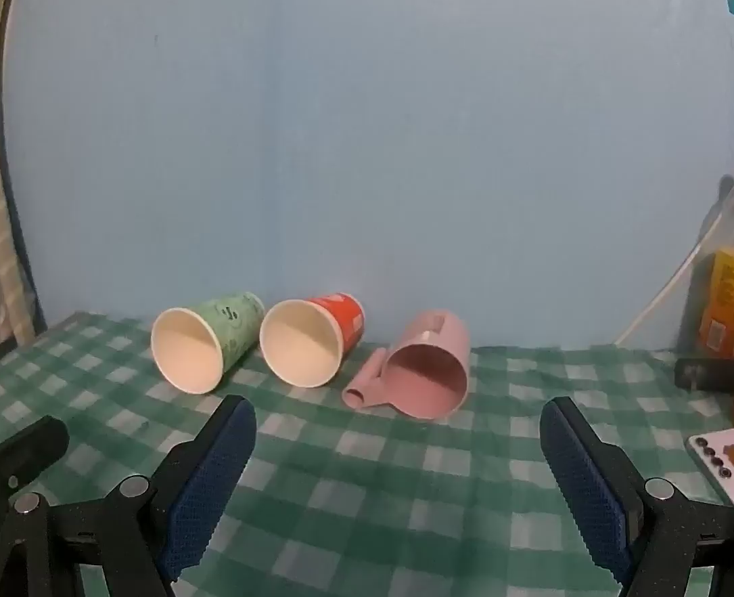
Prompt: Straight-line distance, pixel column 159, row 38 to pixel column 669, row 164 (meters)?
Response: It's about 0.635 meters.

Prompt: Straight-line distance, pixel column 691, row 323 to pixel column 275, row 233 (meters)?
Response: It's about 0.528 meters.

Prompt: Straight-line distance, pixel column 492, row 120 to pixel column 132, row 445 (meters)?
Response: It's about 0.455 meters.

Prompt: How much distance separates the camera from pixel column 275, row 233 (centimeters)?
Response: Roughly 47.1 centimeters.

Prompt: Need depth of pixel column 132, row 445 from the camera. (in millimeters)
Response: I'd estimate 295 millimeters.

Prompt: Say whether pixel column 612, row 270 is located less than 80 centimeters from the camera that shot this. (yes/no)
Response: yes

